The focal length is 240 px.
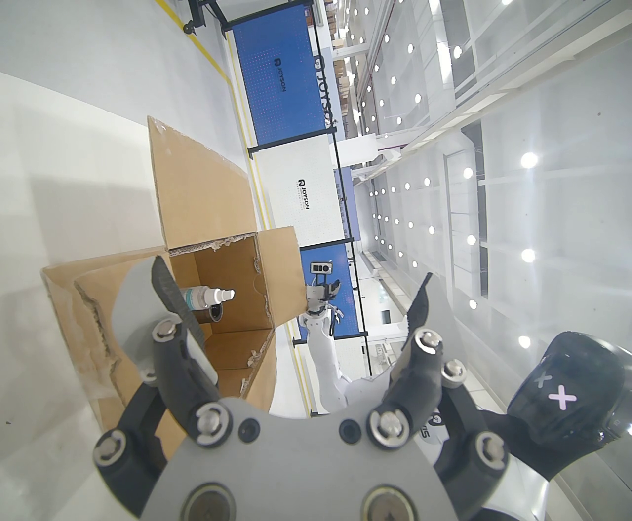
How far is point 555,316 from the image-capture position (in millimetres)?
3414

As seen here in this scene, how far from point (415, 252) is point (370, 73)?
537.0 centimetres

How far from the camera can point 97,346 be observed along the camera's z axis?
0.806 ft

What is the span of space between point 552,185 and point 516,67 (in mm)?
1747

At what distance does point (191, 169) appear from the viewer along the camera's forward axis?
0.26 metres

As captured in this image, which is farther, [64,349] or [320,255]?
[320,255]

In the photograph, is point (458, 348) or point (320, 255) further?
point (320, 255)

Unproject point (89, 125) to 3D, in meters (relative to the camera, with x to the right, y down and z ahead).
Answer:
(-0.307, -0.201, 0.316)

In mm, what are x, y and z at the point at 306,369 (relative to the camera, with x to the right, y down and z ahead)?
(72, 1607, 3600)

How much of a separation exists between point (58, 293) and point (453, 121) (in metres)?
5.67

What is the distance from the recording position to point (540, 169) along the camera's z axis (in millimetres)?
3330

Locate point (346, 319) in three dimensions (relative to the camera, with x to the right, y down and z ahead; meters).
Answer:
(0.632, 0.786, 3.376)

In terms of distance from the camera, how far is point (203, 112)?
2.01 metres

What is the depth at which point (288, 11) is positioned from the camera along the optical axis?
252.3cm

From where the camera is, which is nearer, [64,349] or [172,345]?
[172,345]

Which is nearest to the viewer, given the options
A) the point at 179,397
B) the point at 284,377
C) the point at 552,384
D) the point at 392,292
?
the point at 179,397

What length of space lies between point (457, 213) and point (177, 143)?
19.942 feet

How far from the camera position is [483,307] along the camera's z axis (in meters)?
4.81

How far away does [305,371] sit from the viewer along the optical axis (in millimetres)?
3603

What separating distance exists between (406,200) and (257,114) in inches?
209.60

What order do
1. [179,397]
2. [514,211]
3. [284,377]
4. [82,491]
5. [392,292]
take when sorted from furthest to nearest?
[392,292], [514,211], [284,377], [82,491], [179,397]

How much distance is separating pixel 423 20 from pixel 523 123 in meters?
2.86

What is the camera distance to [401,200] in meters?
7.03
